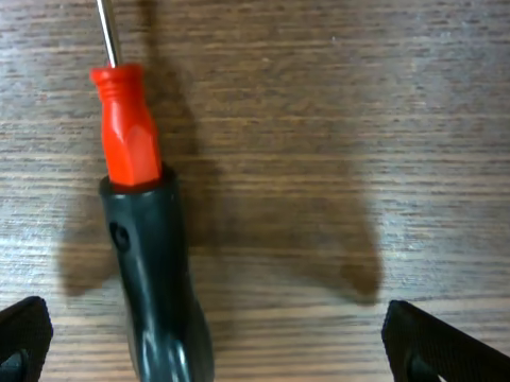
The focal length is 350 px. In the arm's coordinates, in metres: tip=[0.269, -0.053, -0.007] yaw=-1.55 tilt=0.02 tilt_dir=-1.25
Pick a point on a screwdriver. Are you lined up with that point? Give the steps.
Screwdriver: at (170, 337)
Going straight down, the gripper lands at: (216, 298)
Gap right in the picture ≈ -0.012 m
Gap up in the picture ≈ 0.003 m
Picture right, in the arm's axes = (cos(yaw), sin(yaw)) = (cos(-1.55), sin(-1.55)) = (0.021, -1.000)
Picture up, in the arm's axes = (-sin(yaw), cos(yaw)) = (1.000, 0.021)
Move = gap right × picture right + gap up × picture up = -0.012 × (0.021, -1.000) + 0.003 × (1.000, 0.021) = (0.003, 0.012) m
New position = tip + move = (0.269, -0.053) + (0.003, 0.012) = (0.272, -0.041) m
Length of the move = √(0.003² + 0.012²) = 0.012 m
Lined up (within 0.02 m)? 0.012 < 0.02, so yes
